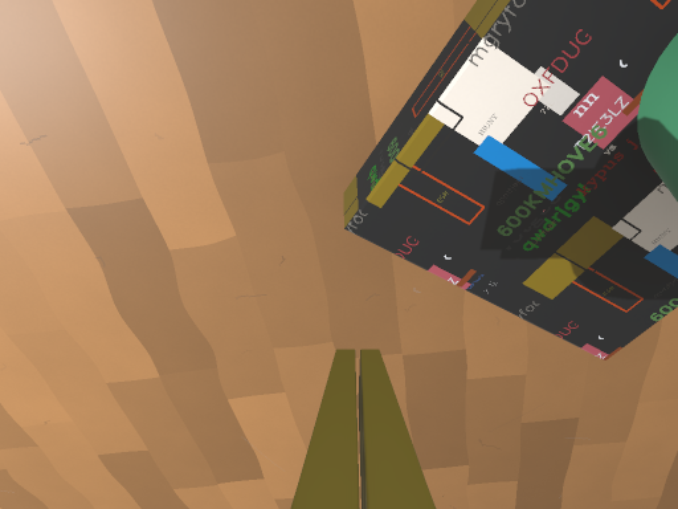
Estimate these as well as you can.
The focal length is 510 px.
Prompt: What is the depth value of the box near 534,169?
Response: Somewhere near 131 millimetres.

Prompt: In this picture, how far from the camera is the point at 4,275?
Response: That's 179 millimetres.

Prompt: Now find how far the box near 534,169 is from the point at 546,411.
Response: About 138 millimetres, straight-line.

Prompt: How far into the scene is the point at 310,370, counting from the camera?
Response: It's about 209 millimetres away.

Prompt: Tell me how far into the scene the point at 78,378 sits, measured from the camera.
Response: About 212 millimetres from the camera.

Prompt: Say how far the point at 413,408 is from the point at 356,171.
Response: It comes to 119 millimetres.

